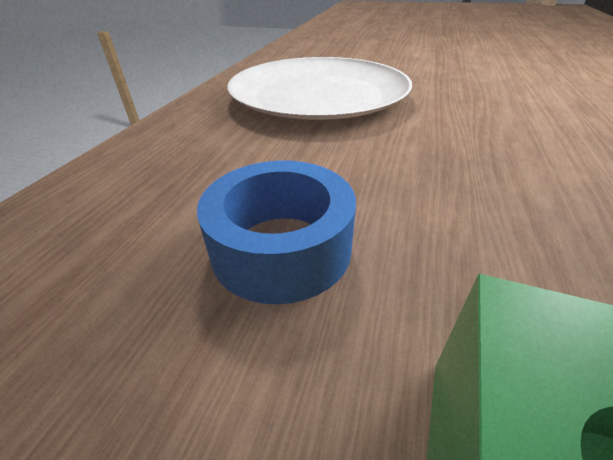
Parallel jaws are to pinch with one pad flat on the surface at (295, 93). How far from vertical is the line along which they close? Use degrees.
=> 0
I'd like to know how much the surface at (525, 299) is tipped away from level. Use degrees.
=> 0
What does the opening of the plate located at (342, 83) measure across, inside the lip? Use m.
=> 0.271
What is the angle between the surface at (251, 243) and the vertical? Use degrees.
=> 90
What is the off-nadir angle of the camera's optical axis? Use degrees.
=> 50
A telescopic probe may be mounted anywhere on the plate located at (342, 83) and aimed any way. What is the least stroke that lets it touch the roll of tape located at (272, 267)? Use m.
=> 0.154
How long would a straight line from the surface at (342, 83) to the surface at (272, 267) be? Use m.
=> 0.461
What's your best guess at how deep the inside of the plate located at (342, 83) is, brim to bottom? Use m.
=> 0.020
